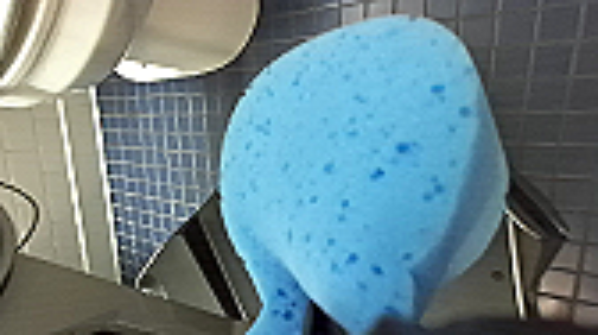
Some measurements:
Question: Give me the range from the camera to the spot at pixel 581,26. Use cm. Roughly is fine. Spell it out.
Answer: forty-five centimetres

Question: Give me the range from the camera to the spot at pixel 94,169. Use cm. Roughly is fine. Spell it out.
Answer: one hundred eight centimetres

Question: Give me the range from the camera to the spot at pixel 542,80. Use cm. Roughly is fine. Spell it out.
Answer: forty-eight centimetres

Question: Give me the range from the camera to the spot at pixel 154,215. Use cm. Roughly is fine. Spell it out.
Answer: one hundred one centimetres

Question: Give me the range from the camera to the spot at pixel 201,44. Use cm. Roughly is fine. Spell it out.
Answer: sixty-five centimetres

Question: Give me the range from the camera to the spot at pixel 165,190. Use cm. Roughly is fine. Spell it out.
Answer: ninety-six centimetres

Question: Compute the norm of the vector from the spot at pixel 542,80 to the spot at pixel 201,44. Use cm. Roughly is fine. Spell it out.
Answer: sixty-two centimetres

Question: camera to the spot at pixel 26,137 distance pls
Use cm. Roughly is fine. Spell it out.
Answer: ninety-one centimetres

